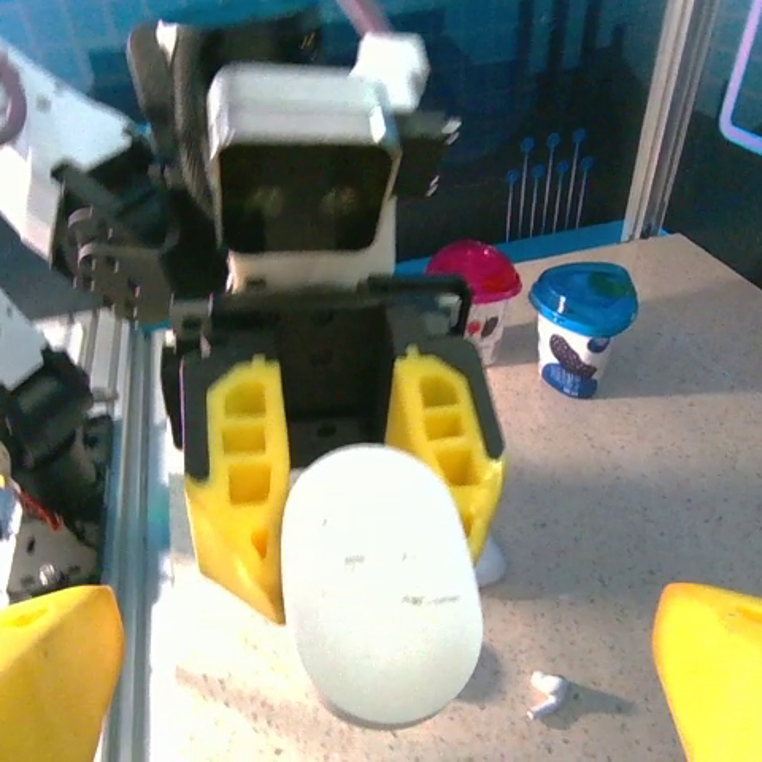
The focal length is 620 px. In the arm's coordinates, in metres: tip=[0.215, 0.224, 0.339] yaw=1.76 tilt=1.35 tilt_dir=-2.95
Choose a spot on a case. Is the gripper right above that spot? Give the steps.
Case: pixel (378, 580)
Where the gripper would land: (393, 725)
Gap right in the image ≈ -0.002 m
Gap up in the image ≈ 0.025 m
Image right, in the arm's axes = (cos(yaw), sin(yaw)) = (cos(1.76), sin(1.76)) = (-0.188, 0.982)
Image up, in the arm's axes = (-sin(yaw), cos(yaw)) = (-0.982, -0.188)
Move = gap right * image right + gap up * image up = -0.002 * (-0.188, 0.982) + 0.025 * (-0.982, -0.188) = (-0.024, -0.007) m
Target = tip + move = (0.215, 0.224) + (-0.024, -0.007) = (0.191, 0.217) m
Distance to move = sqrt((-0.024)^2 + (-0.007)^2) = 0.025 m
Lined up (within 0.02 m)? 0.025 >= 0.02, so no
